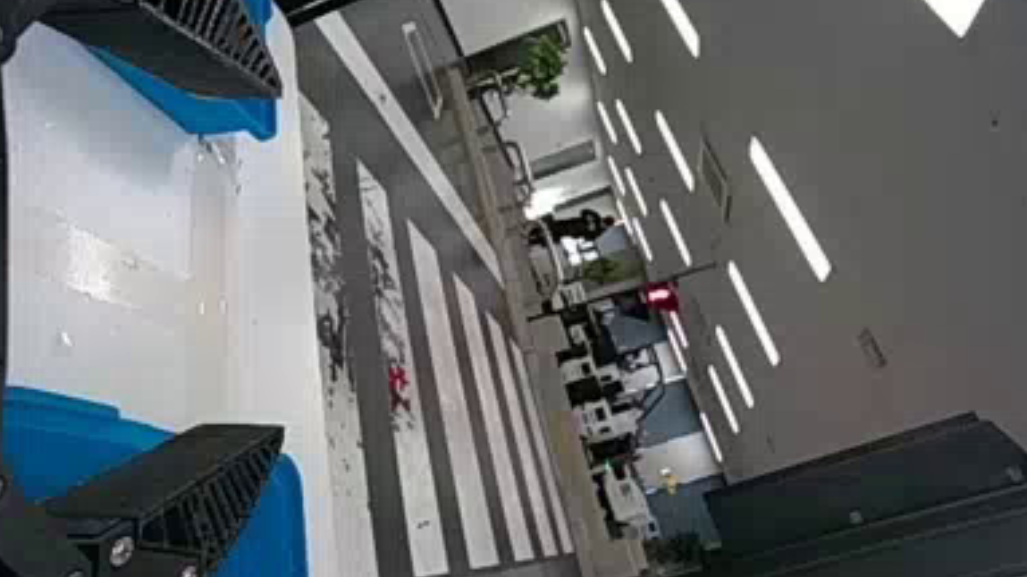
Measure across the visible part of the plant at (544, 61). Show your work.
Physical size ≈ 84.3 cm
Edge pixels: (534, 94), (552, 37)
Size in the image = √((552 − 534)² + (94 − 37)²) = 60 px
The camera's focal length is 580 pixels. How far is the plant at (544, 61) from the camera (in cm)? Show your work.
Depth = focal length × physical size / size in the image = 580 × 84.3 / 60 = 814.9 cm
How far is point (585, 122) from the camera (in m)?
8.69
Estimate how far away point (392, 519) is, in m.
2.37
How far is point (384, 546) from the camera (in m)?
2.23
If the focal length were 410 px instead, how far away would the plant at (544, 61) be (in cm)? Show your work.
Depth = focal length × physical size / size in the image = 410 × 84.3 / 60 = 576.0 cm
